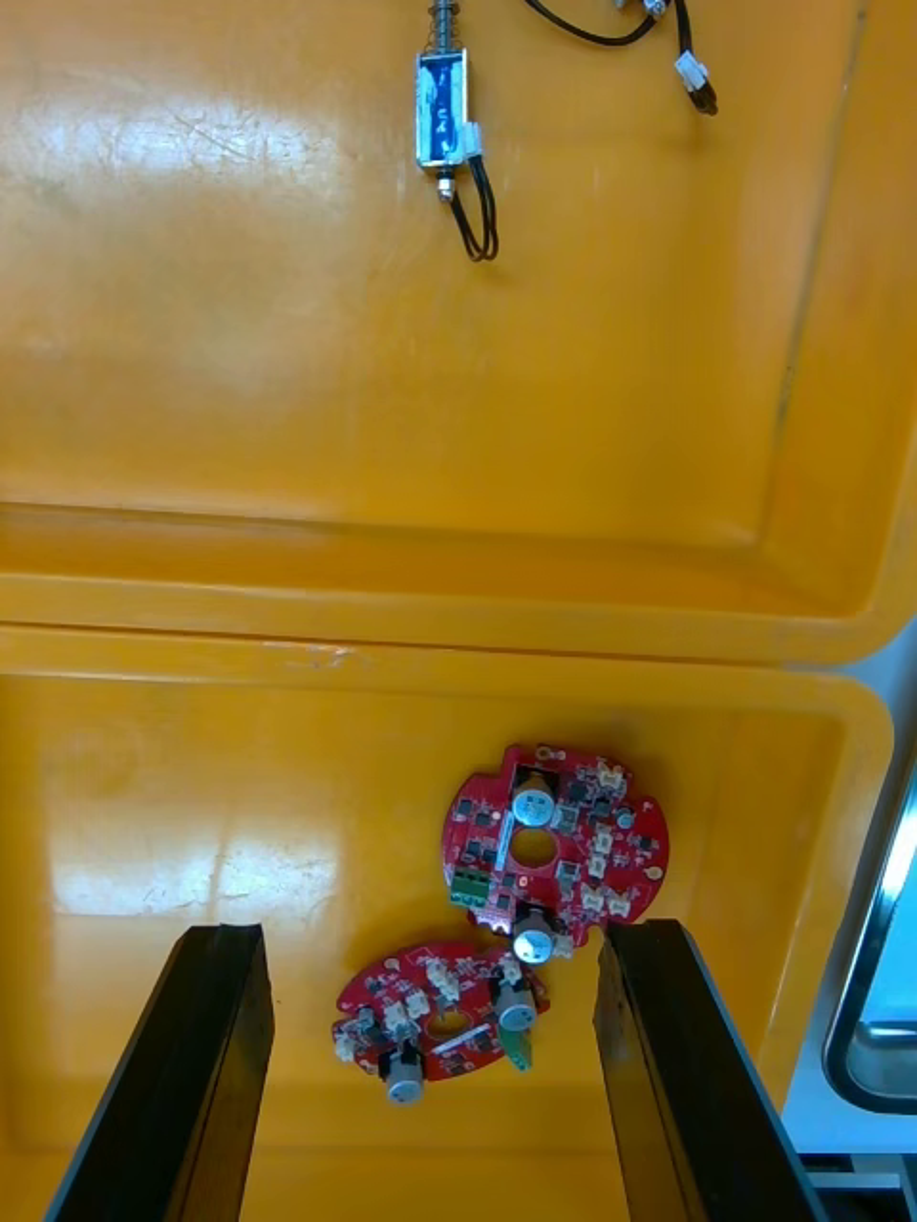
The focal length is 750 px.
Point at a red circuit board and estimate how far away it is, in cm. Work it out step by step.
Location: (600, 829)
Edges: (452, 808), (660, 884)
Apparent size = √((660 - 452)² + (884 - 808)²) = 221 px
True size ≈ 9.0 cm
Depth = focal length · true size / apparent size = 750 · 9.0 / 221 = 30.5 cm
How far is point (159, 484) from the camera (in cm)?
26.2
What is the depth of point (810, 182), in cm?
24.4
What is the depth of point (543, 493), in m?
0.270
